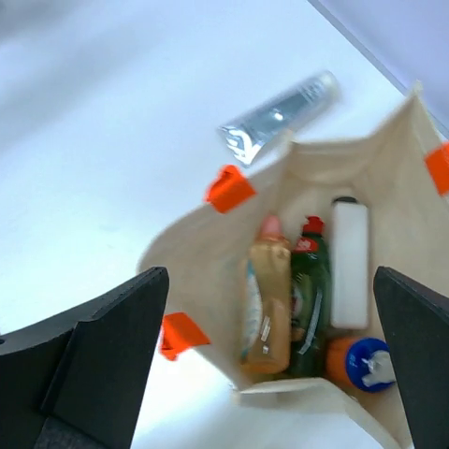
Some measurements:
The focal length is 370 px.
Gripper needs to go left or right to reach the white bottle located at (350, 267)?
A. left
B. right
B
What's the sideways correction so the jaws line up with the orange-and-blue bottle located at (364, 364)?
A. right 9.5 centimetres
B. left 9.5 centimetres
A
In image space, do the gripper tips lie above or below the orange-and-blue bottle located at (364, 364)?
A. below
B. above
B
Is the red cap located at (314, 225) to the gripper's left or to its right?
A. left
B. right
B
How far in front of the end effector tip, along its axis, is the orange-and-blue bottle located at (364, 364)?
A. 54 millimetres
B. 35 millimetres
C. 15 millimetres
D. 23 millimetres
A
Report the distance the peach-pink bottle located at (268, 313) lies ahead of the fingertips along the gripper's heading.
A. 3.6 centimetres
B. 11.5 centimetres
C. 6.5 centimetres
B
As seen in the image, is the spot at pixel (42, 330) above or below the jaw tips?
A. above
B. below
B
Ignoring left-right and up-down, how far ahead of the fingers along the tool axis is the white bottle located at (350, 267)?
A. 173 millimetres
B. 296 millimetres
A
